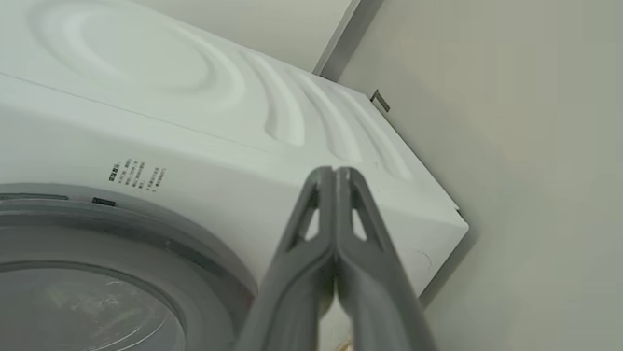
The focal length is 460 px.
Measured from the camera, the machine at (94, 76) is 43 centimetres away.
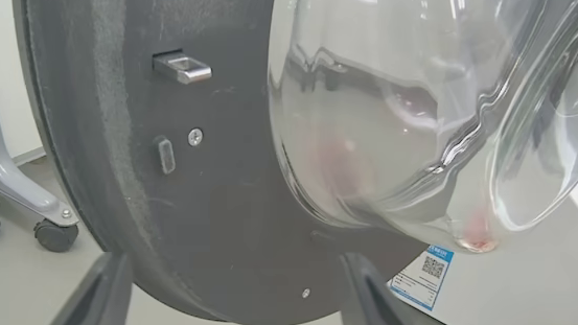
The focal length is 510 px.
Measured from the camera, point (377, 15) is 20 centimetres away.
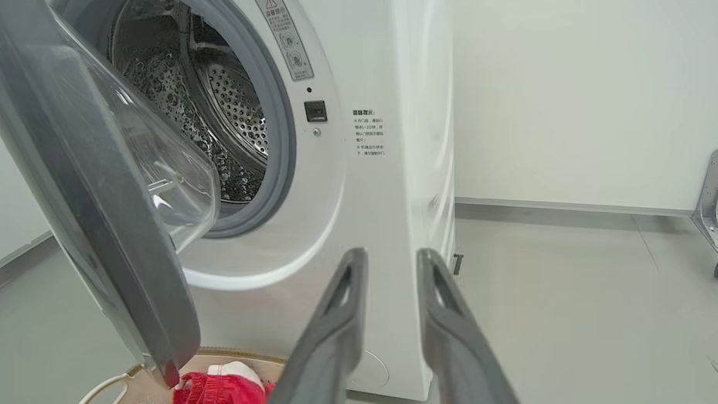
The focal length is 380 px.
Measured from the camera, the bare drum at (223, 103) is 50 centimetres away.
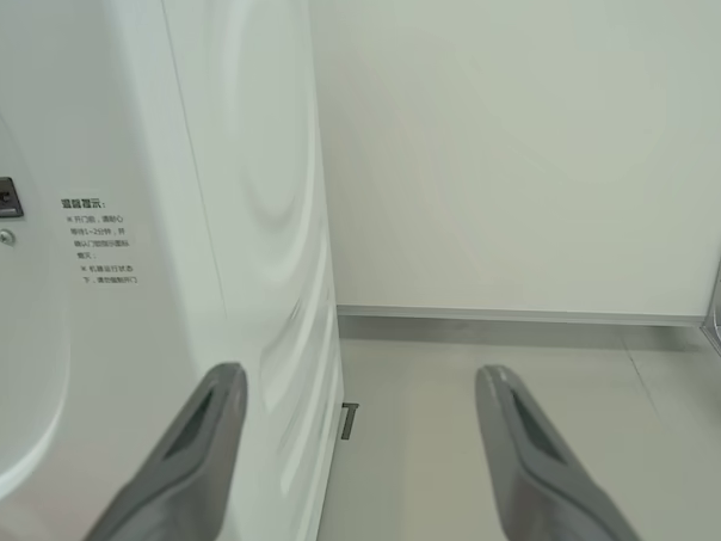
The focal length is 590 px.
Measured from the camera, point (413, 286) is 92 centimetres away.
